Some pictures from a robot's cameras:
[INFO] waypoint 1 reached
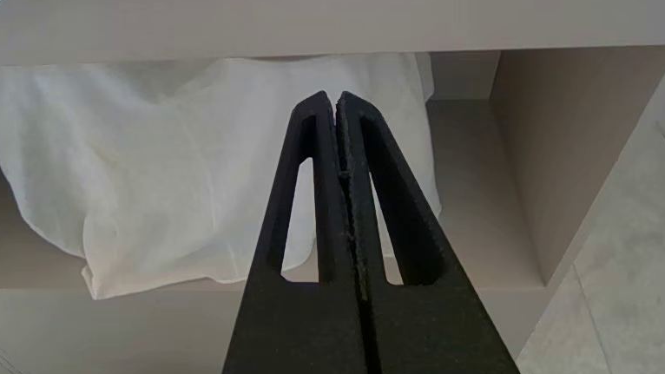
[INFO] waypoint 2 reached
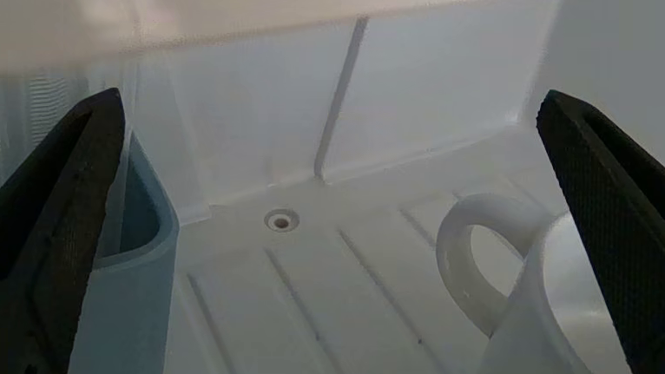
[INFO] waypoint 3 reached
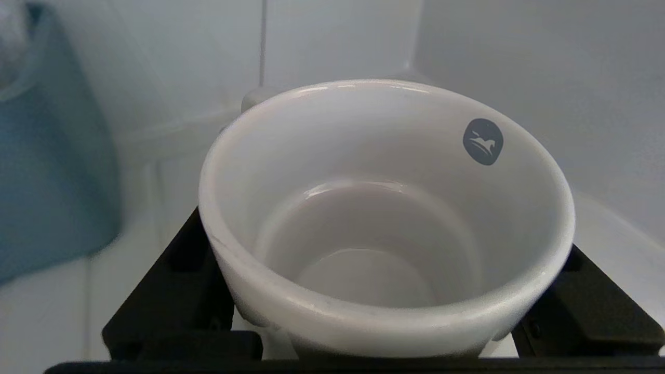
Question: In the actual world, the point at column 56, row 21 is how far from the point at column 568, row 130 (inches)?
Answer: 9.4

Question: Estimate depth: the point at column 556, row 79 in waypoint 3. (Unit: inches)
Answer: 6.2

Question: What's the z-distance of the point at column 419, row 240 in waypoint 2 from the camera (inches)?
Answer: 8.6

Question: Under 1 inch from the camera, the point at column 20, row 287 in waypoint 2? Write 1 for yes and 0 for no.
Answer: 0

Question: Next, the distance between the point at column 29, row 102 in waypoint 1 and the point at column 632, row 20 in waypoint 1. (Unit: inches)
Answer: 22.8

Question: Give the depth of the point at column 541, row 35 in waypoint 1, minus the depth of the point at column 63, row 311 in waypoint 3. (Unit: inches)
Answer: 11.3

